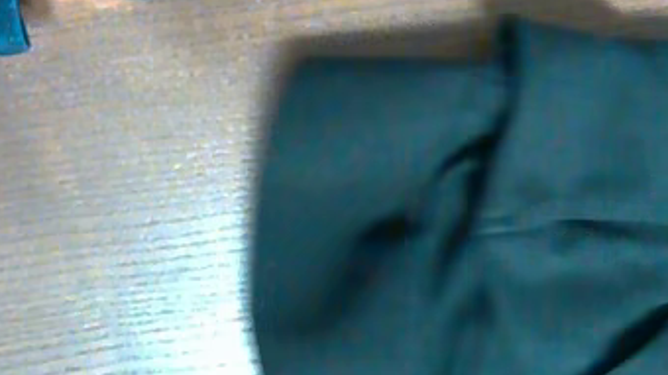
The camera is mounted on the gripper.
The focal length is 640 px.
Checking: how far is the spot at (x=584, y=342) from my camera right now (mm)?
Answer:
around 256 mm
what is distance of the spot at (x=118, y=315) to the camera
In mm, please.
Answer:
around 250 mm
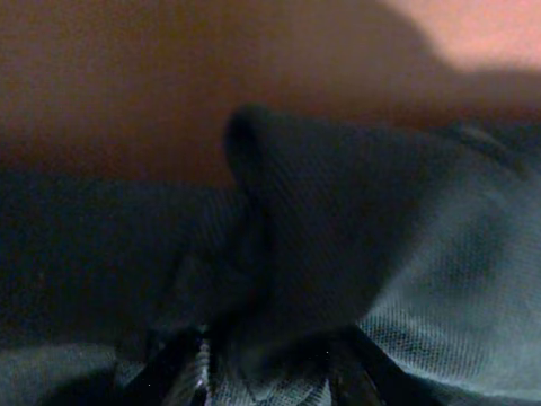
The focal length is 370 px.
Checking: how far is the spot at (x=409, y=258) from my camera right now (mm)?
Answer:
around 99 mm
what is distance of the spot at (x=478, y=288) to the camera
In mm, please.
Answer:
around 106 mm
